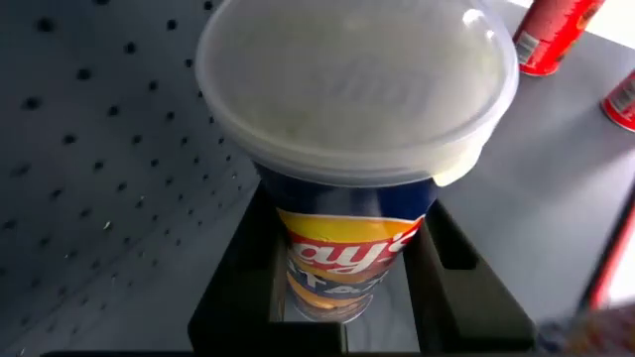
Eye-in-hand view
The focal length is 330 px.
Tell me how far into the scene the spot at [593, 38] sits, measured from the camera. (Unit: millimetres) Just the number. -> 440
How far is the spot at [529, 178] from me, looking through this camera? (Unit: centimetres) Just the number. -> 31.8
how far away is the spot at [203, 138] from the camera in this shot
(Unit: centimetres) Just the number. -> 24.6
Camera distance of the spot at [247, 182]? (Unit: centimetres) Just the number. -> 31.3
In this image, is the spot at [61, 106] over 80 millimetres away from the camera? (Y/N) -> Y
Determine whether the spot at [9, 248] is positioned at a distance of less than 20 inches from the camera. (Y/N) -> Y
